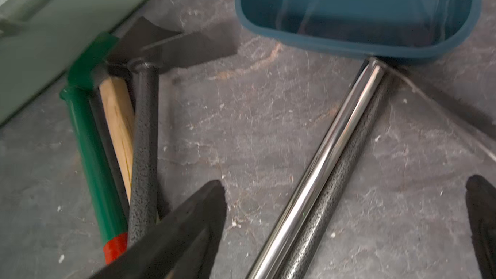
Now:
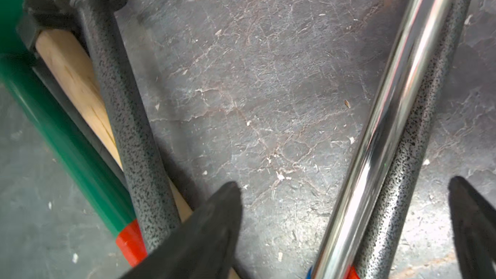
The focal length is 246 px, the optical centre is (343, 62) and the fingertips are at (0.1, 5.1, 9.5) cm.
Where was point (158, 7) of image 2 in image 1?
[188, 78]
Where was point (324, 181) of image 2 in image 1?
[262, 234]
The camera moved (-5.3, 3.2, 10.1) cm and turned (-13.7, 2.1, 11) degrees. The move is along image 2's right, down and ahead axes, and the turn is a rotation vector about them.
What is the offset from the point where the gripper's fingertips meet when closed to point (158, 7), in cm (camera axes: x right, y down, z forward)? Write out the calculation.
Same point in image 1: (188, 78)
Lens distortion: small, but non-square pixels can throw off triangulation
Depth ≈ 24.0 cm
Right of the camera ≈ -18.1 cm
Down from the camera ≈ -5.0 cm
From the fingertips = (right, down, depth) − fingertips = (-18.1, -5.0, 24.0) − (0.1, 5.1, 9.5) = (-18.2, -10.1, 14.5) cm
Between the fingers? no
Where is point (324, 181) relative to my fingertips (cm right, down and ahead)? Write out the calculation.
Same point in image 1: (262, 234)
Lens distortion: small, but non-square pixels can throw off triangulation
Depth ≈ 18.6 cm
Right of the camera ≈ -1.5 cm
Down from the camera ≈ 8.4 cm
From the fingertips = (right, down, depth) − fingertips = (-1.5, 8.4, 18.6) − (0.1, 5.1, 9.5) = (-1.6, 3.3, 9.1) cm
Between the fingers? no
